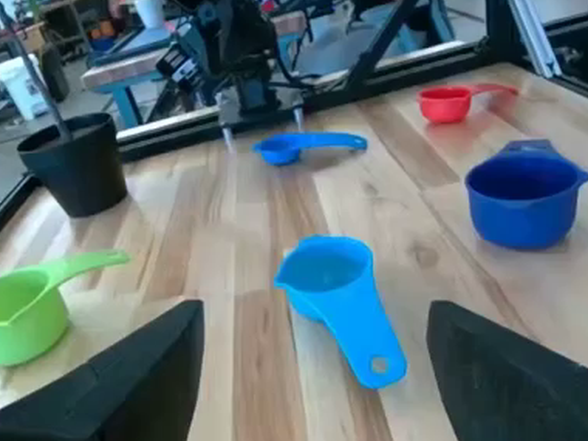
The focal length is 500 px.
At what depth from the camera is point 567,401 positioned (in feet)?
0.213

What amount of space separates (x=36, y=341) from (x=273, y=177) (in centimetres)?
30.4

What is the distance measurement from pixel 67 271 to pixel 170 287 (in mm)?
85

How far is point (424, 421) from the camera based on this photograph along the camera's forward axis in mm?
264

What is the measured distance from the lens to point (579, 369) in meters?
0.075

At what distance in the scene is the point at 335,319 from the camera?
11.97 inches

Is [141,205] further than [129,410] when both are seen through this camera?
Yes

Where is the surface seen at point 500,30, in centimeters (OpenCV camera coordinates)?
(28.8, -26.5, 71.6)

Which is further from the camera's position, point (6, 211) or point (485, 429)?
point (6, 211)

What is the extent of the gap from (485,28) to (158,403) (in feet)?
2.662

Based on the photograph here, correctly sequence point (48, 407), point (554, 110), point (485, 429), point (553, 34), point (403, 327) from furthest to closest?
point (553, 34), point (554, 110), point (403, 327), point (485, 429), point (48, 407)

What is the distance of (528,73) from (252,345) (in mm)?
551

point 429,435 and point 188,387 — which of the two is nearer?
point 188,387

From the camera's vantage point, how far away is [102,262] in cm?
41.7

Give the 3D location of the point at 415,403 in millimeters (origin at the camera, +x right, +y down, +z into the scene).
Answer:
(67, 101, 275)

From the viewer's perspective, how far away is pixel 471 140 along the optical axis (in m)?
0.544

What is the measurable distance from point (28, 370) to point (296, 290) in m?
0.224

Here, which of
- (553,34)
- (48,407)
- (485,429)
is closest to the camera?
(48,407)

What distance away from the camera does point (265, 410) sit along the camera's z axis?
294mm

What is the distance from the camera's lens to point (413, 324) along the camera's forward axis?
329 millimetres

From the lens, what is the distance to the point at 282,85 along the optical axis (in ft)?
2.403

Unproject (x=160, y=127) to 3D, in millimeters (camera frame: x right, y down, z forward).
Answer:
(-215, -148, 799)

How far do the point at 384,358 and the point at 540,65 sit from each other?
1.759ft
